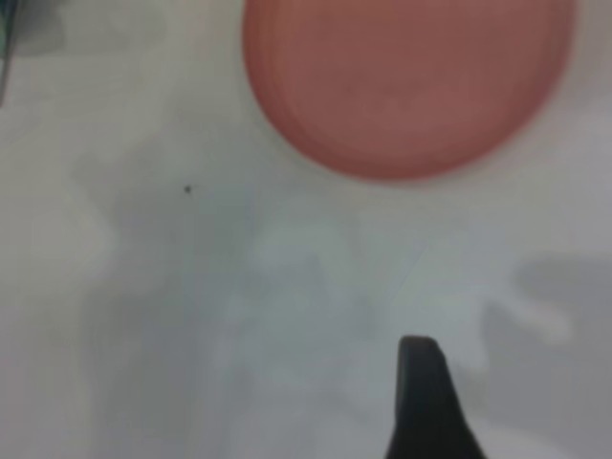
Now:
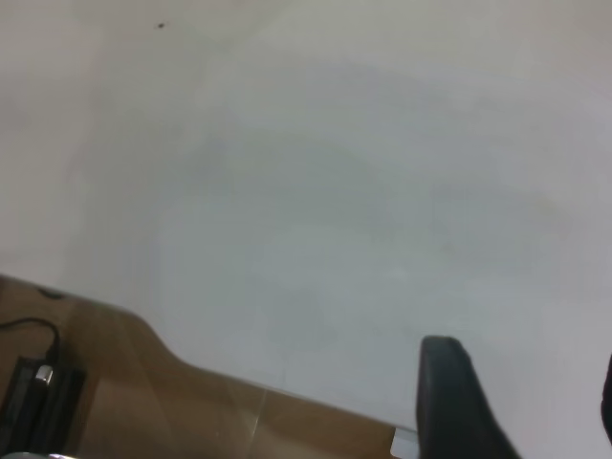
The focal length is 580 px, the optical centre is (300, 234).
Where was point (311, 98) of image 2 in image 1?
[372, 274]
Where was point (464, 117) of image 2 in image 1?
[600, 290]
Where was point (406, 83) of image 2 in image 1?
[506, 240]
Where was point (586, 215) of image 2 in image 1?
out of view
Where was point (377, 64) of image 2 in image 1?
[459, 213]
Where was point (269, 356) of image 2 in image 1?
out of view
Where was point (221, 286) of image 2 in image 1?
out of view
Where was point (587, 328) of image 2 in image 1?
out of view
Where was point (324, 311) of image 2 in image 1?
out of view
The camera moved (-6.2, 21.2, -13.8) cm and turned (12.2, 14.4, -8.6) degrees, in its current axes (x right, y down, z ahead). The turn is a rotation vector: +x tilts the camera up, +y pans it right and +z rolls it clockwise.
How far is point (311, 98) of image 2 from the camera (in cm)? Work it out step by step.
Match in image 1: (372, 274)
Lens distortion: small
Without the rotation = (372, 274) rotated by (-12.2, -14.4, 8.6) degrees = (209, 402)
Parallax in y = 402 - 98 = 304 px
Pixels from centre = 402 - 234 = 168 px
Depth = (focal length × move down - pixels from centre × move ahead) / parallax = (580 × 21.2 - 168 × (-13.8)) / 304 = (12296 - (-2318.4)) / 304 = 14614.4 / 304 = 48.1 cm
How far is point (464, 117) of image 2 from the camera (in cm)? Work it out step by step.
Match in image 1: (600, 290)
Lens distortion: small
Without the rotation = (600, 290) rotated by (-12.2, -14.4, 8.6) degrees = (423, 441)
Parallax in y = 441 - 117 = 324 px
Pixels from centre = 441 - 234 = 207 px
Depth = (focal length × move down - pixels from centre × move ahead) / parallax = (580 × 21.2 - 207 × (-13.8)) / 324 = (12296 - (-2856.6)) / 324 = 15152.6 / 324 = 46.8 cm
